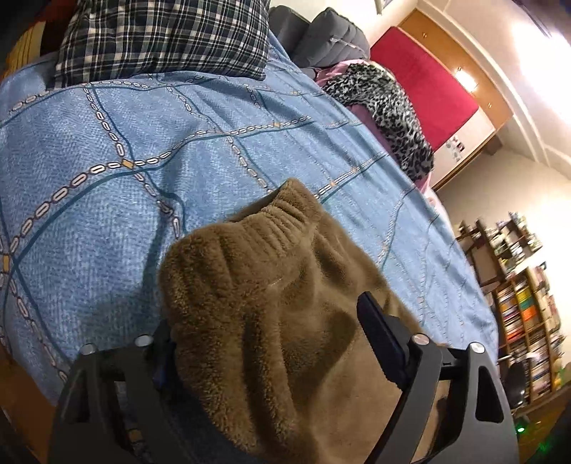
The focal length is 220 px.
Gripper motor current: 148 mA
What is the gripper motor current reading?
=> 148 mA
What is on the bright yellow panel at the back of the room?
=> That panel is red, and it looks plain.
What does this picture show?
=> A black robot gripper is close to a piece of soft brown fabric lying on a blue denim-like cover.
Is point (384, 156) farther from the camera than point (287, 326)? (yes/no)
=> yes
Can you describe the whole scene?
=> A crumpled brown, fuzzy piece of fabric lies on a large blue denim-look surface with stitched seams, with black gripper parts at the bottom of the view. Cushions, including a plaid one, and a black and white patterned cloth sit toward the back. Shelves filled with colourful items stand on the right side of the room.
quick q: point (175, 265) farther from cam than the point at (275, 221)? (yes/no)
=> no
